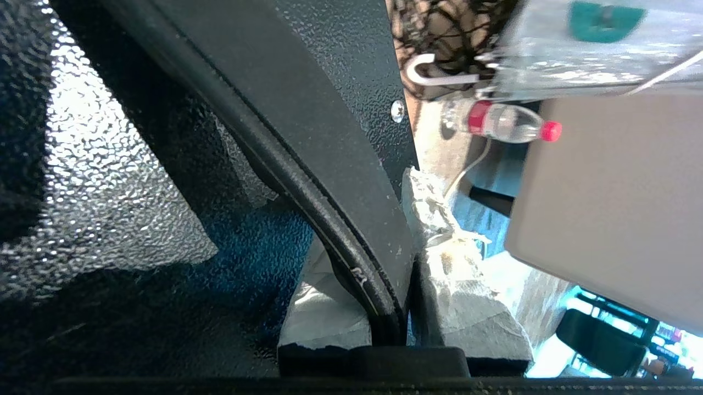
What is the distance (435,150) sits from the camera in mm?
761

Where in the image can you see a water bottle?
(506, 123)
